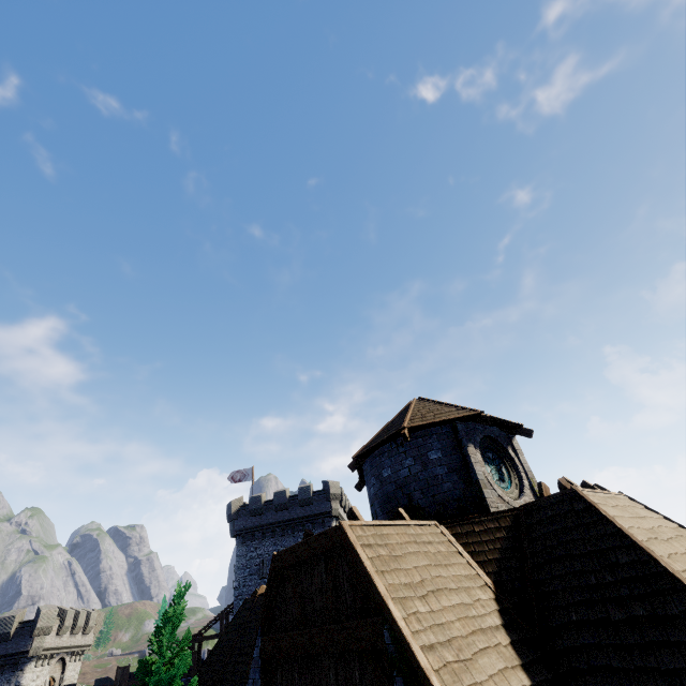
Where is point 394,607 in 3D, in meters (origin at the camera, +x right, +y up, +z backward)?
(0.86, -4.35, -5.65)

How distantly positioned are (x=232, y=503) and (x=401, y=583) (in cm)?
3341

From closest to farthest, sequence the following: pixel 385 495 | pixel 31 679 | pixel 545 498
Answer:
1. pixel 545 498
2. pixel 385 495
3. pixel 31 679

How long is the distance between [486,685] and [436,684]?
0.99m

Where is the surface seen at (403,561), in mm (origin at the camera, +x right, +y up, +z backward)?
(1212, -4365, -6863)

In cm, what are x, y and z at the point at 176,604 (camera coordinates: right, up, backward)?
(-713, -1117, -1468)

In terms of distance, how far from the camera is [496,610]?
22.0 ft

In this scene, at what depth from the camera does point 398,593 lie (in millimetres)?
5996

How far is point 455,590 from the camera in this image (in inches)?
265

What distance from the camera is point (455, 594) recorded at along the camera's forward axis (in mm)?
6609

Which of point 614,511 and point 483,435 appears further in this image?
point 483,435

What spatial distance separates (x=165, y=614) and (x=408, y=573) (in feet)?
44.5

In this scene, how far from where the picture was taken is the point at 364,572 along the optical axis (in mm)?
6195

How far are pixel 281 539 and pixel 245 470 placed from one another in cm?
903

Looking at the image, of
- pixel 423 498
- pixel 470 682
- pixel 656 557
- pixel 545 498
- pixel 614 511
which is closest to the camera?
pixel 470 682

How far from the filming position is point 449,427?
10.7 metres

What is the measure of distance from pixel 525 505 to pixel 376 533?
13.2ft

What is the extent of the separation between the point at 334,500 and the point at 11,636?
98.5 ft

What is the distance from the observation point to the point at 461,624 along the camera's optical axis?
597cm

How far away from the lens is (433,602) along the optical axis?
6.16 meters

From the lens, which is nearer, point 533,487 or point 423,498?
point 423,498

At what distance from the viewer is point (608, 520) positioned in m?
6.83

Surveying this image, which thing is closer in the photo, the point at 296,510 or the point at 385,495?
the point at 385,495
